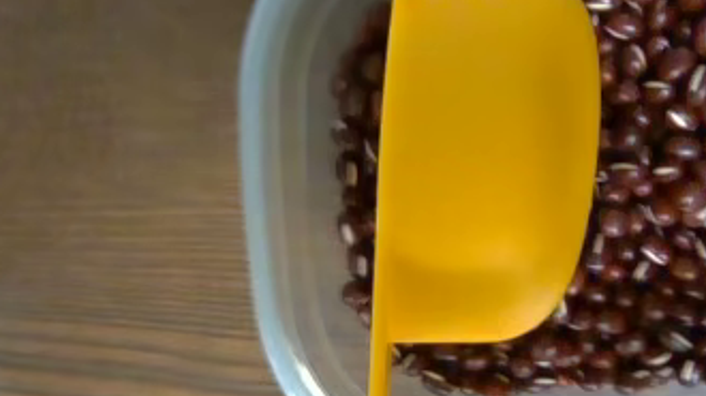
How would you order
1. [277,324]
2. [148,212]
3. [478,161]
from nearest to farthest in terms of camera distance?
[478,161]
[277,324]
[148,212]

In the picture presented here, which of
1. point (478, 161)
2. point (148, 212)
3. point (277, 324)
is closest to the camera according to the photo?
point (478, 161)

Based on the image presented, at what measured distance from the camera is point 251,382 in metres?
0.219

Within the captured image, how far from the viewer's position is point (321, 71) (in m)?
0.142

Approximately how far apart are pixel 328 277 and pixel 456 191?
0.189 ft

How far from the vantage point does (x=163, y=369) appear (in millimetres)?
229

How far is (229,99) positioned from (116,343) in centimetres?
9.1

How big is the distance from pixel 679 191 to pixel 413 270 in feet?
0.247

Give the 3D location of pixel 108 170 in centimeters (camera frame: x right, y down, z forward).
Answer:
(-8.0, -0.9, 23.3)

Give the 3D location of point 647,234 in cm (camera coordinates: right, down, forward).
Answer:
(6.3, 0.8, 14.5)

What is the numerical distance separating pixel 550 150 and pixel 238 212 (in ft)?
0.447

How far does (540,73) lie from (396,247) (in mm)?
32

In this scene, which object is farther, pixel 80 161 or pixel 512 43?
pixel 80 161

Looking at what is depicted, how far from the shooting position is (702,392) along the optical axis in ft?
0.581

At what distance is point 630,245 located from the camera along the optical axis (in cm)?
14.5

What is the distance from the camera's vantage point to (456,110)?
0.096 m

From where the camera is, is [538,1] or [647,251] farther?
[647,251]

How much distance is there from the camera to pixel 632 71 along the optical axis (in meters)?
0.140

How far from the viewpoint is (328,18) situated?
0.449 feet

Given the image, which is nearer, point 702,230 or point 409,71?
point 409,71

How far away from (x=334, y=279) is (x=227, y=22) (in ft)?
0.343

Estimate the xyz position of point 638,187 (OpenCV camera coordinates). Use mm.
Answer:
(60, -2, 142)

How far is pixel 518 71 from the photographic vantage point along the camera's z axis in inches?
3.87
